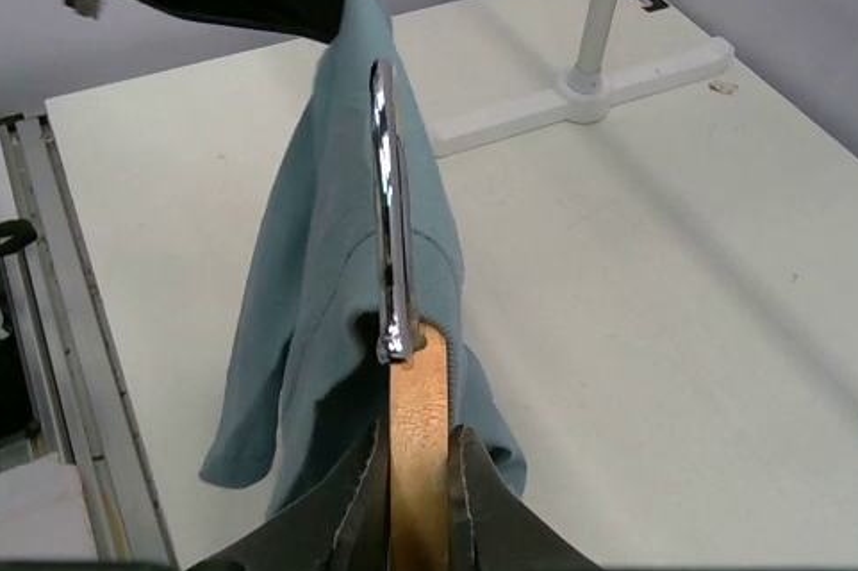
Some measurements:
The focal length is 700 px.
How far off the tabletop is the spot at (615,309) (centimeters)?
The spot at (615,309) is 0.0 cm above the tabletop.
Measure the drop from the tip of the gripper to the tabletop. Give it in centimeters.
The fingertips are 30.7 cm off the tabletop.
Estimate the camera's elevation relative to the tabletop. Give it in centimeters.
The camera is 44.1 cm above the tabletop.
